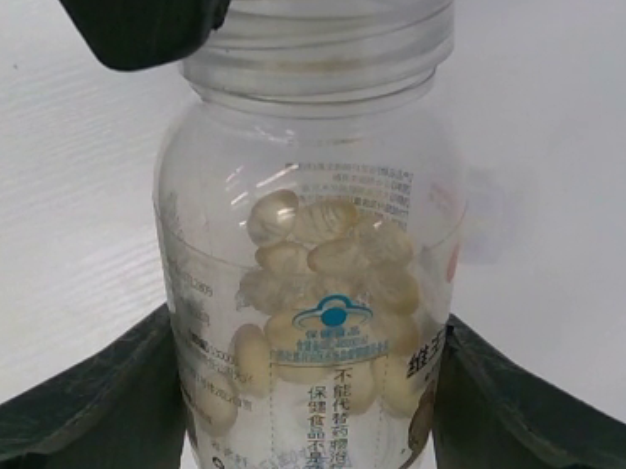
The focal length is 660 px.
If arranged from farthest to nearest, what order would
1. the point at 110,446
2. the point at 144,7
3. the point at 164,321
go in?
the point at 164,321 > the point at 110,446 > the point at 144,7

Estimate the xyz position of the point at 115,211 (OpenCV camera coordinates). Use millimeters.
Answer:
(-98, -11, 330)

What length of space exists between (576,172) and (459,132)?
6.7 centimetres

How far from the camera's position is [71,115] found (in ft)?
1.073

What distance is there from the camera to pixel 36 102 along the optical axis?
1.068ft

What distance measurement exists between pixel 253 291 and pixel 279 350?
0.39 inches

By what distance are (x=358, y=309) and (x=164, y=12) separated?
0.046m

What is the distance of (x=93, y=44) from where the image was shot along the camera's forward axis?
0.232ft

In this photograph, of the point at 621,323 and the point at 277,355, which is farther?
the point at 621,323

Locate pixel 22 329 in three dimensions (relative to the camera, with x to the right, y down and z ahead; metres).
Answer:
(-0.144, 0.047, 0.328)

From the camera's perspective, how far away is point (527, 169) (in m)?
0.346

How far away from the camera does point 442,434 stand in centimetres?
12.4

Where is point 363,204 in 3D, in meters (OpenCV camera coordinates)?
(0.007, -0.004, 0.087)

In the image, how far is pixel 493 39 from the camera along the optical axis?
34.3 centimetres

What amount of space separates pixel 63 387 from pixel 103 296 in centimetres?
24.4

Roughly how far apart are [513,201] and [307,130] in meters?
0.284

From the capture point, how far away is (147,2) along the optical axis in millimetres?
66

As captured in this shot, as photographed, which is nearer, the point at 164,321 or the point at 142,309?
the point at 164,321

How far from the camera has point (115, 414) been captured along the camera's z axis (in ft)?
0.309

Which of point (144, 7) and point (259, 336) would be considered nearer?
point (144, 7)

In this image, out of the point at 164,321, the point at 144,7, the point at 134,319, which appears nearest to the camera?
the point at 144,7

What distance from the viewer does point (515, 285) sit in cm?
34.7

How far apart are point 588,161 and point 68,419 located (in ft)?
1.064
